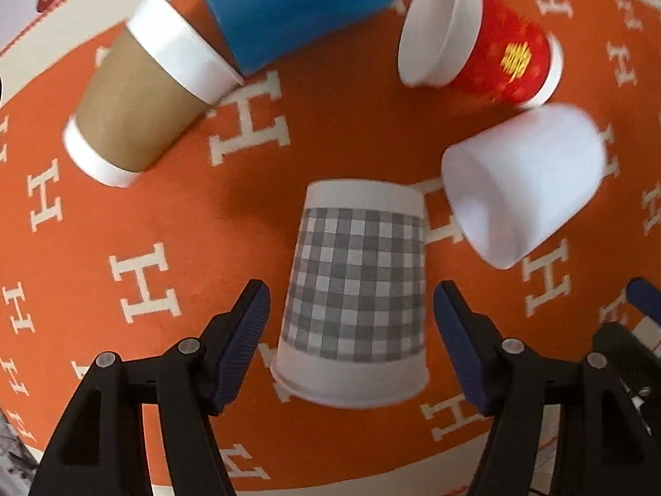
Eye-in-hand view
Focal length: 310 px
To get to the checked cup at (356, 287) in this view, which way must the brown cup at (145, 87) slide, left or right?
Right.
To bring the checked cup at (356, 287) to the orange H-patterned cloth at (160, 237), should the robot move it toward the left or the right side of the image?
Left.
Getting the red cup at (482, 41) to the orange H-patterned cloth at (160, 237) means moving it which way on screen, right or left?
Left.
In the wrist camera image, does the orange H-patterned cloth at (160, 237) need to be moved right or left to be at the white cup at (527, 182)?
Right.
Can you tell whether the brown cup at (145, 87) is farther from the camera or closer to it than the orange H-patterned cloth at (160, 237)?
Closer.
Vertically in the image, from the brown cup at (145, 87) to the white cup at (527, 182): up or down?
Down.
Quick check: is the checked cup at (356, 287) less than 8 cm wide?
Yes.
